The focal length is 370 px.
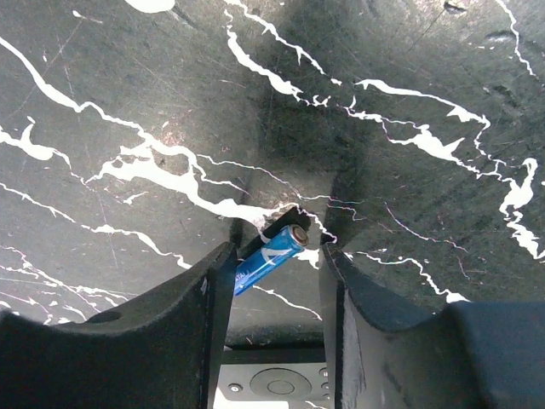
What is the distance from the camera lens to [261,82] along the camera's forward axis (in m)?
0.113

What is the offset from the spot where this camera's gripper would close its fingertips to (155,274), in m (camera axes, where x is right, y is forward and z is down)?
(-0.054, 0.020, 0.013)

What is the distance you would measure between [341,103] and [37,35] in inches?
3.63

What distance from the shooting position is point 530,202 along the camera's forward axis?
12.7 cm

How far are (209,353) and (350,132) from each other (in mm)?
79

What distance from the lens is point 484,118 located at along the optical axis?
11.2 centimetres

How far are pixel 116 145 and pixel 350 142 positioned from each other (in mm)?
81

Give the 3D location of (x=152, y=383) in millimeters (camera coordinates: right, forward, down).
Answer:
(-20, 62, 30)

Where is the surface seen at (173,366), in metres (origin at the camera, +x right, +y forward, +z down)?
(-0.019, 0.070, 0.031)

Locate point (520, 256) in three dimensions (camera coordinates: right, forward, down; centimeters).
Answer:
(10.0, 14.2, 2.1)

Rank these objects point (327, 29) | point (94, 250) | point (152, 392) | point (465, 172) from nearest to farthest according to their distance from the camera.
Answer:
point (152, 392), point (327, 29), point (465, 172), point (94, 250)

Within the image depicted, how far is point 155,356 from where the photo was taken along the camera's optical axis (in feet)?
0.202

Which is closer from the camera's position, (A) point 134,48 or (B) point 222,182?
(A) point 134,48

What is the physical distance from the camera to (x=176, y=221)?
0.489ft

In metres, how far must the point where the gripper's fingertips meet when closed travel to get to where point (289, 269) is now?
0.015

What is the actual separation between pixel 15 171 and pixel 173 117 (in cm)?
6.8

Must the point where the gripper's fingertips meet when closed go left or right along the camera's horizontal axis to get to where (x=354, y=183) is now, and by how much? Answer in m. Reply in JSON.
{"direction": "right", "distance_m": 0.028}

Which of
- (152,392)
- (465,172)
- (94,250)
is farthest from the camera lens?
(94,250)

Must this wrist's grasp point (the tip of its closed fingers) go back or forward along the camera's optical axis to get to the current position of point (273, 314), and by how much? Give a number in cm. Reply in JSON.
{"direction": "forward", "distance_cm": 2.9}

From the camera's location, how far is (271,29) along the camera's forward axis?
104 mm

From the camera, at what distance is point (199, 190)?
0.139 metres

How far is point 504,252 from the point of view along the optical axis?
142 millimetres

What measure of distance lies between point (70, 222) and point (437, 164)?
0.473ft

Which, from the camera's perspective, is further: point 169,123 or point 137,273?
point 137,273

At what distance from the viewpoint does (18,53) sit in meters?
0.116

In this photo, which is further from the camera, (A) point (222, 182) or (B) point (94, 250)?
(B) point (94, 250)

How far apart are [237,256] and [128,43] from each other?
0.087 meters
